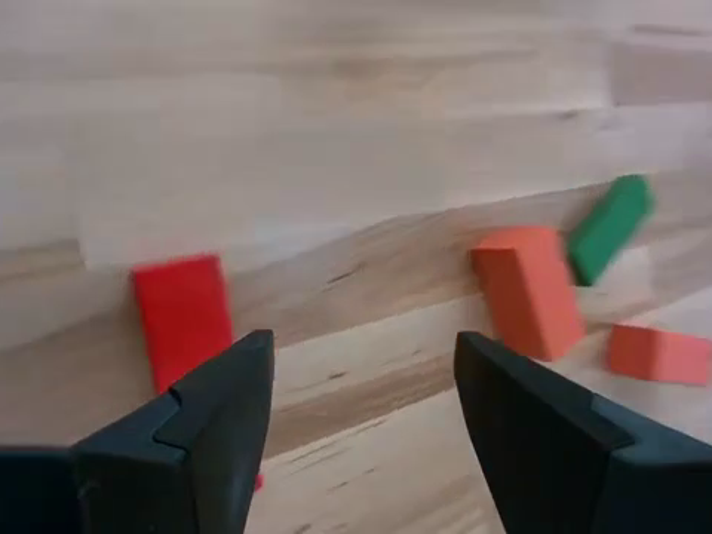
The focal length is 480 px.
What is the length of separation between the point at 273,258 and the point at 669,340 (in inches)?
9.26

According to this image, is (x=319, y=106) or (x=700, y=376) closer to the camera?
(x=319, y=106)

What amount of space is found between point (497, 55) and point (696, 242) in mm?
215

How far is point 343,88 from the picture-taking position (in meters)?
0.204

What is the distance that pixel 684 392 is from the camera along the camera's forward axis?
0.349m

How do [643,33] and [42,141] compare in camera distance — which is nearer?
[42,141]

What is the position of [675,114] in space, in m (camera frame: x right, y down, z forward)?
(0.211, -0.100, 0.328)

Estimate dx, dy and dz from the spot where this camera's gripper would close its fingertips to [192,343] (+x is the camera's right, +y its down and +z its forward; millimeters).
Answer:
(-62, 7, 58)

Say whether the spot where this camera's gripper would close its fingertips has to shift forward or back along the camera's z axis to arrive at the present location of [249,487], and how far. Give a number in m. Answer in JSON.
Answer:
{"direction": "back", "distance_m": 0.026}

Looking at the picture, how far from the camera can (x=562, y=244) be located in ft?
0.905

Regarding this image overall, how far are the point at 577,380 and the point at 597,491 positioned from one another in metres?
0.249

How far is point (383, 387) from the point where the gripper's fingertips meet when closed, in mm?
116

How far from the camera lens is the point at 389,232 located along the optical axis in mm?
218

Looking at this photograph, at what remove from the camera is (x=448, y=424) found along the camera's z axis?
0.241m

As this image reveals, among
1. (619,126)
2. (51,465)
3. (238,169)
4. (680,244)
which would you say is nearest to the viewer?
(51,465)

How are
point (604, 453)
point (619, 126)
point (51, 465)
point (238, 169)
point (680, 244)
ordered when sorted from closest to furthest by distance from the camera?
point (51, 465) < point (604, 453) < point (238, 169) < point (619, 126) < point (680, 244)

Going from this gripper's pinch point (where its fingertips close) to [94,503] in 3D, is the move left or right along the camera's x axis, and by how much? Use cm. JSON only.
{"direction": "left", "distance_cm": 2.3}

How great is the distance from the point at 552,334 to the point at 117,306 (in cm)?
18.9

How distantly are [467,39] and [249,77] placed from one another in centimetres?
11.5

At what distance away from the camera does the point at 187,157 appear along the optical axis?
17.3cm

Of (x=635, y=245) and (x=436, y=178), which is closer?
(x=436, y=178)

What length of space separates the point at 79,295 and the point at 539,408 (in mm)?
148

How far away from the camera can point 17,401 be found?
15.0 centimetres

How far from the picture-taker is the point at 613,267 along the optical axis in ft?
0.989

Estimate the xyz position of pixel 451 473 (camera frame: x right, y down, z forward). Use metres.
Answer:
(0.048, 0.104, 0.243)

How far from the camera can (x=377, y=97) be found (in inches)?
8.34

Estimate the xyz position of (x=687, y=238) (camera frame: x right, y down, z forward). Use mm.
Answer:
(228, -20, 342)
